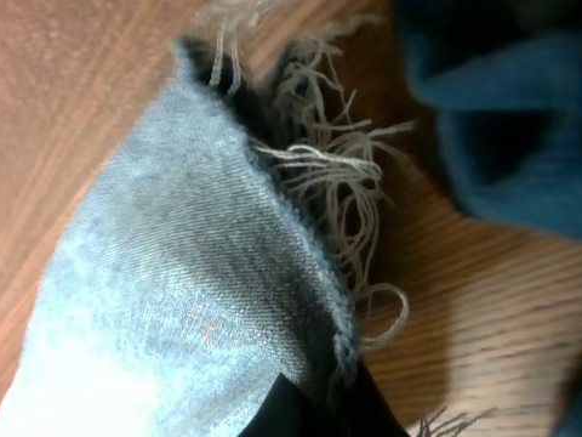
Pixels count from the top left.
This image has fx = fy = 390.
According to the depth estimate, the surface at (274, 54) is 11 cm from the camera.
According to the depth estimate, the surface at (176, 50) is 13 cm from the camera.
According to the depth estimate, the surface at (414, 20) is 8 cm from the camera.
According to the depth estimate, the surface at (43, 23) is 16 cm from the camera.
